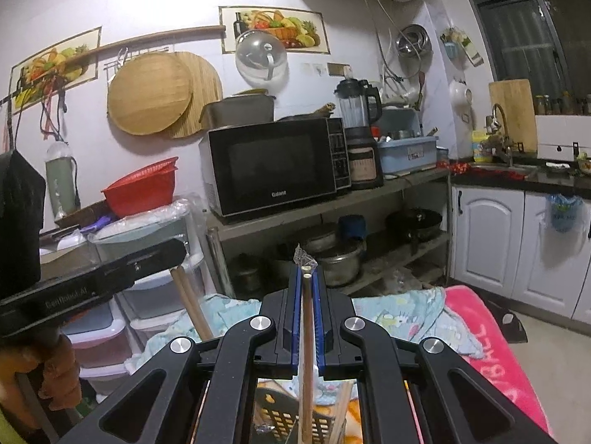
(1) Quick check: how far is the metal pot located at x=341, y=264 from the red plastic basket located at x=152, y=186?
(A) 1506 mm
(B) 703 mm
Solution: B
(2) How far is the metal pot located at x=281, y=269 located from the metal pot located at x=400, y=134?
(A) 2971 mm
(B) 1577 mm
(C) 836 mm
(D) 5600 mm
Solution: C
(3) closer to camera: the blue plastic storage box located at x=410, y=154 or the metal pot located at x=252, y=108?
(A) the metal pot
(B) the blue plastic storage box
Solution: A
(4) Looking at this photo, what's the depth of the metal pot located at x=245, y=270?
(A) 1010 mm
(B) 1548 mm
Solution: A
